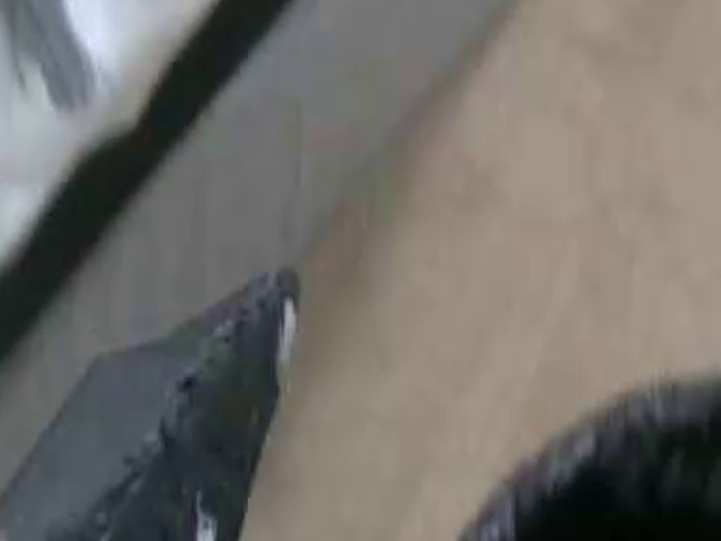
measured depth of the spot at x=648, y=21: 91.7 cm
the spot at x=382, y=123 depth value: 75.0 cm
sensor-to-spot at x=81, y=12 distance: 31.2 cm
closer to camera (the spot at x=130, y=21 vs the spot at x=23, y=395): the spot at x=130, y=21
the spot at x=708, y=408 or the spot at x=674, y=104 farther away: the spot at x=674, y=104
line length the spot at x=382, y=123 to the spot at x=130, y=21: 43.1 cm
distance from the spot at x=708, y=408 to the spot at x=81, y=12: 23.4 cm
